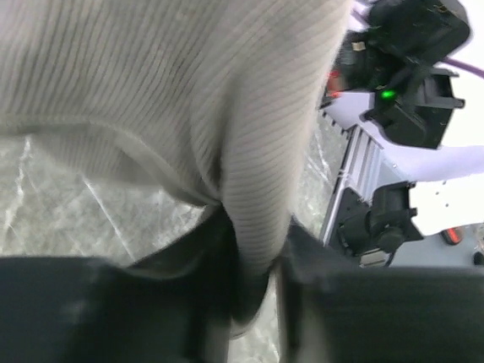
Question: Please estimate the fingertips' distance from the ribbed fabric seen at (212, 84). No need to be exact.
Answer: Approximately 7cm

